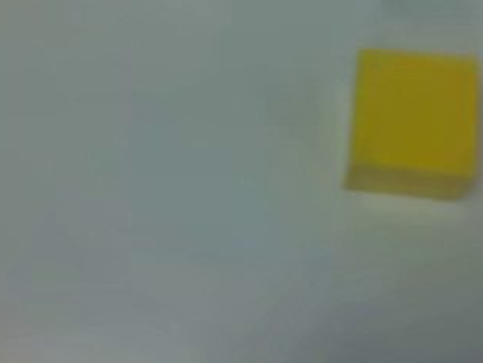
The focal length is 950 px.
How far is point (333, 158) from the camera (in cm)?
33.5
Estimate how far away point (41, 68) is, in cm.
35.1
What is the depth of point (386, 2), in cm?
35.5
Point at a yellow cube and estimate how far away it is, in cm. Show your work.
Position in the image: (413, 143)
Opposite edges: (408, 195), (423, 53)
Size in pixels = √((423 − 408)² + (195 − 53)²) = 143 px
Actual size ≈ 4.8 cm
Depth = focal length × actual size ÷ size in pixels = 950 × 4.8 ÷ 143 = 31.9 cm
